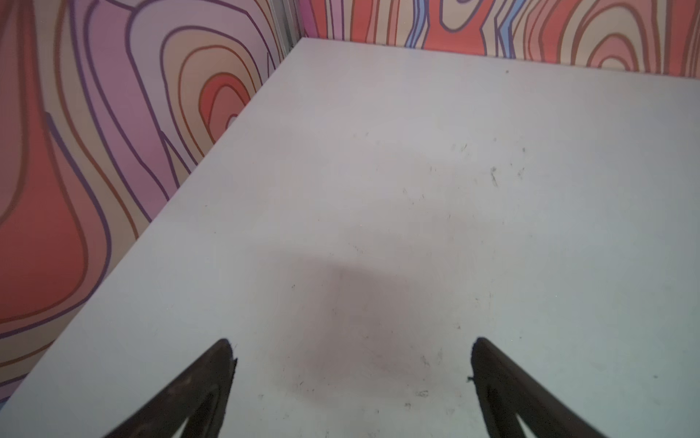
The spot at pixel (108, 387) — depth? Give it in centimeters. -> ~17 centimeters
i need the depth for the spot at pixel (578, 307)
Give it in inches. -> ~7 inches
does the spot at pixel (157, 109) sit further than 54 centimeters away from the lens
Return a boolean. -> false
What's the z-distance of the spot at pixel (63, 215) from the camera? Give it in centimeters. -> ~22 centimeters
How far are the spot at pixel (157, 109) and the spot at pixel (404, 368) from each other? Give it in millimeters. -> ~338 millimeters
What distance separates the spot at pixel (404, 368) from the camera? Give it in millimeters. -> ~164 millimeters
